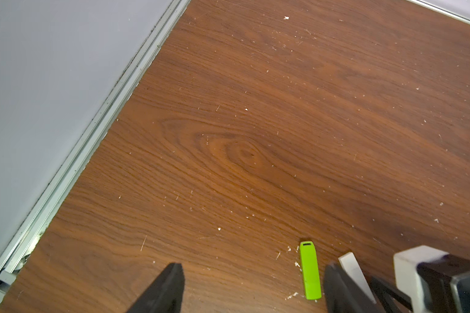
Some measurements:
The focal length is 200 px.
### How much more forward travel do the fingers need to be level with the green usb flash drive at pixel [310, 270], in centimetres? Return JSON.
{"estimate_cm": 9.1}

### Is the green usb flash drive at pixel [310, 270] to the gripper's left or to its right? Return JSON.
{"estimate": "right"}

